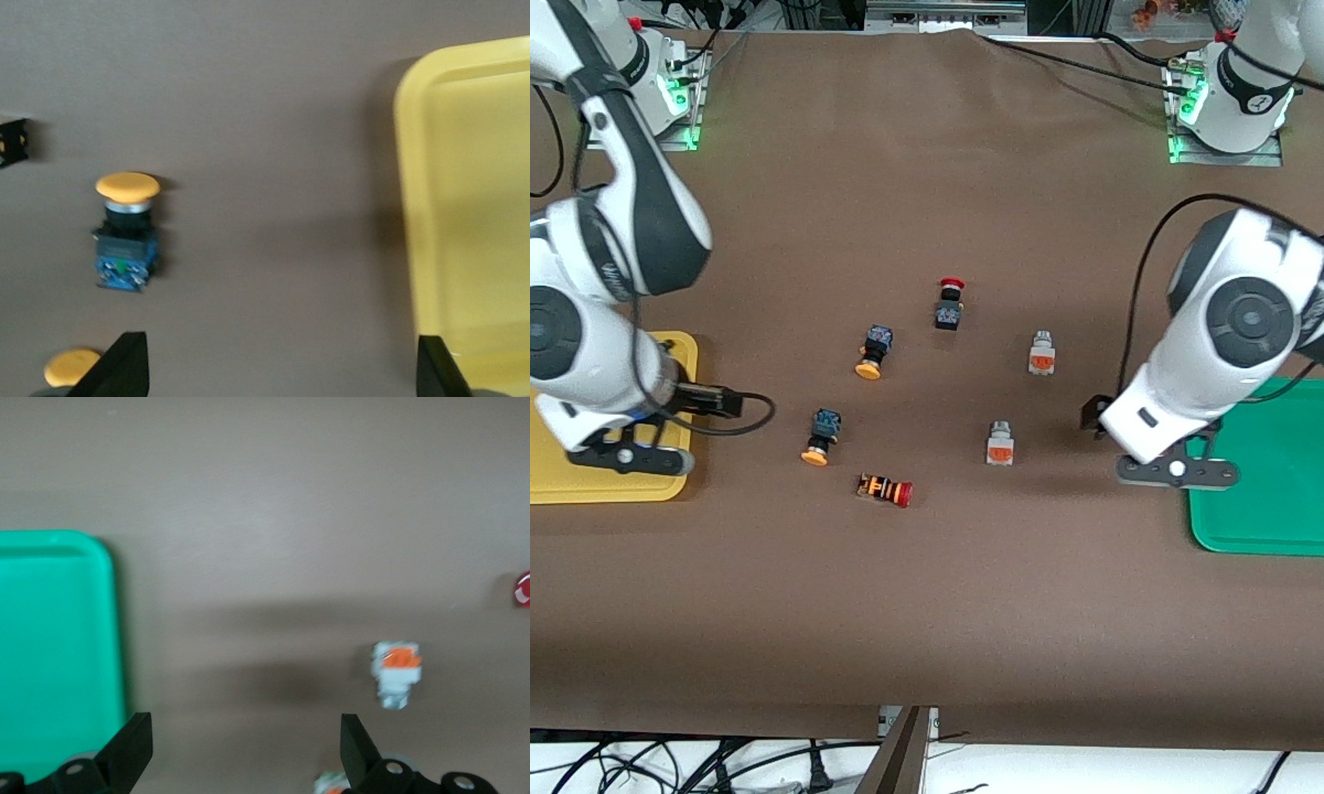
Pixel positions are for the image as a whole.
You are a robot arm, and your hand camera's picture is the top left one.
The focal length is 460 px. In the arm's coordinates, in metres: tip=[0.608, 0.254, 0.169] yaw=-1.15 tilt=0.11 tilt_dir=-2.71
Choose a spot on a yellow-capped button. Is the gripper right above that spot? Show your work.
Yellow-capped button: at (127, 231)
Where the gripper would land: (300, 207)
Offset right in the image ≈ -0.116 m
Offset up in the image ≈ -0.008 m
Image right, in the arm's axes = (cos(yaw), sin(yaw)) = (cos(-1.15), sin(-1.15)) = (0.408, -0.913)
Image up, in the arm's axes = (-sin(yaw), cos(yaw)) = (0.913, 0.408)
Move = offset right × image right + offset up × image up = -0.116 × (0.408, -0.913) + (-0.008) × (0.913, 0.408) = (-0.055, 0.103) m
New position = tip + move = (0.608, 0.254) + (-0.055, 0.103) = (0.553, 0.357) m
Length of the move = √((-0.055)² + 0.103²) = 0.117 m
Lined up (within 0.02 m)? 0.117 ≥ 0.02, so no
